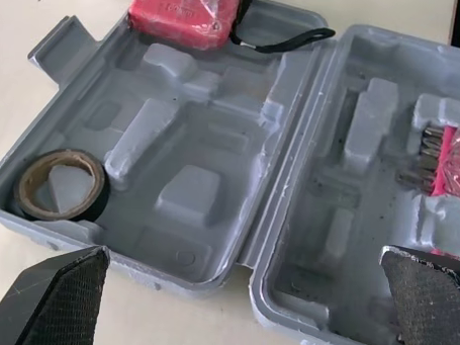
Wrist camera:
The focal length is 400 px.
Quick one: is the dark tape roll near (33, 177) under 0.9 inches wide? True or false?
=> false
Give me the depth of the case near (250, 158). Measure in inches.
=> Maybe 8.1 inches.
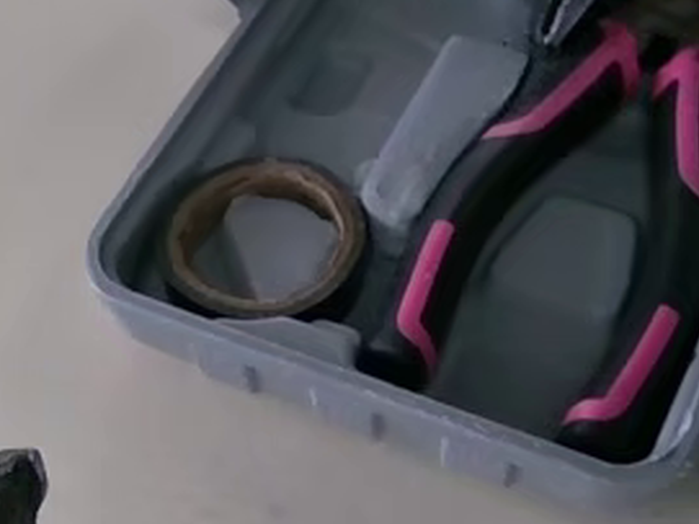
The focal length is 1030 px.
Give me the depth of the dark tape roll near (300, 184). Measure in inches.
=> Maybe 8.4 inches.
